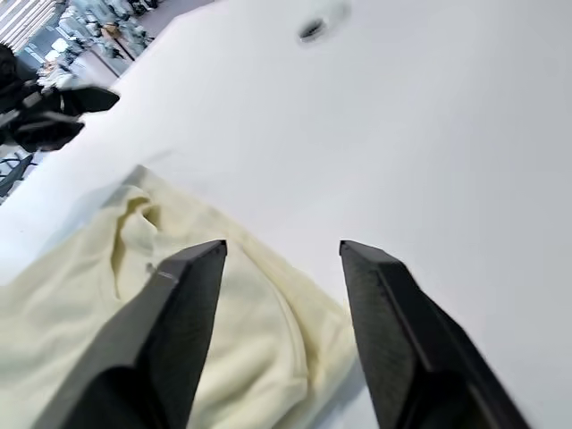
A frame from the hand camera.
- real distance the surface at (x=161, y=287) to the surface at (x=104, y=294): 19.9 centimeters
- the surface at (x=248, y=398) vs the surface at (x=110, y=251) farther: The surface at (x=110, y=251)
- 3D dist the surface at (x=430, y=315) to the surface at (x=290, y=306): 8.9 centimeters
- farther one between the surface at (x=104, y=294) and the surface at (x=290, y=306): The surface at (x=104, y=294)
